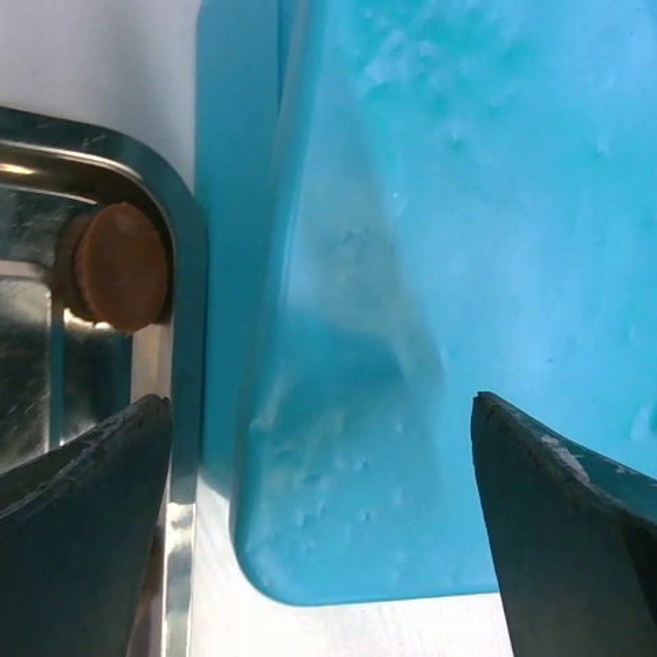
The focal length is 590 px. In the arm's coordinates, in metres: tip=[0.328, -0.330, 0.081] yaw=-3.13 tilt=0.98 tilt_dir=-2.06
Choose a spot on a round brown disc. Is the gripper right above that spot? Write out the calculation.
Round brown disc: pixel (122, 259)
Where the gripper would land: (304, 400)
Error right in the image ≈ -0.032 m
Error up in the image ≈ 0.038 m
Image right, in the arm's axes = (cos(yaw), sin(yaw)) = (cos(-3.13), sin(-3.13)) = (-1.000, -0.012)
Image up, in the arm's axes = (-sin(yaw), cos(yaw)) = (0.012, -1.000)
Move = error right × image right + error up × image up = -0.032 × (-1.000, -0.012) + 0.038 × (0.012, -1.000) = (0.032, -0.038) m
New position = tip + move = (0.328, -0.330) + (0.032, -0.038) = (0.360, -0.368) m
Distance to move = √(0.032² + (-0.038)²) = 0.050 m
Lined up (within 0.02 m)? 0.050 ≥ 0.02, so no
